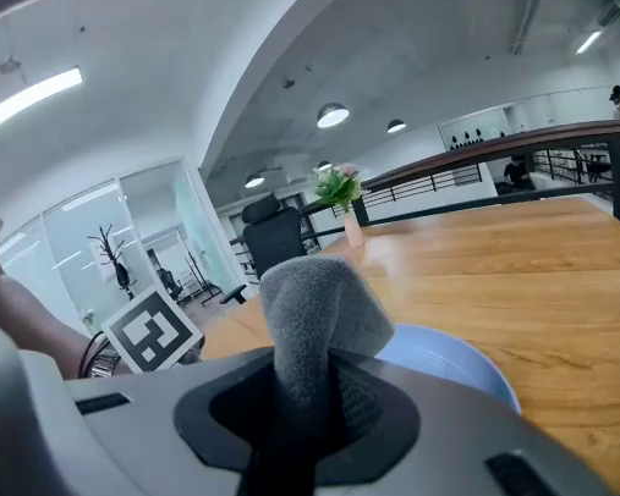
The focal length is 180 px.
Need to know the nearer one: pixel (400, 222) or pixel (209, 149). pixel (400, 222)
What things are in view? Cloth, plate, table, vase of flowers, office chair, square marker, railing, lamps
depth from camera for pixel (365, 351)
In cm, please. 10.4 cm
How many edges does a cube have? Twelve edges
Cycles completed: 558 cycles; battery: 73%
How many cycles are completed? 558 cycles have been completed.
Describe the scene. A gripper holds a soft cloth above a wooden table in a bright office. A plate and a vase of flowers are on the table, with an office chair nearby. Glass partitions, a railing and ceiling lights are in the background.
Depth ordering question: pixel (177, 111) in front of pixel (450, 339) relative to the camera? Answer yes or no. no
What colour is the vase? The vase is pink.
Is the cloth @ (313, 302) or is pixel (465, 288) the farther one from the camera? pixel (465, 288)
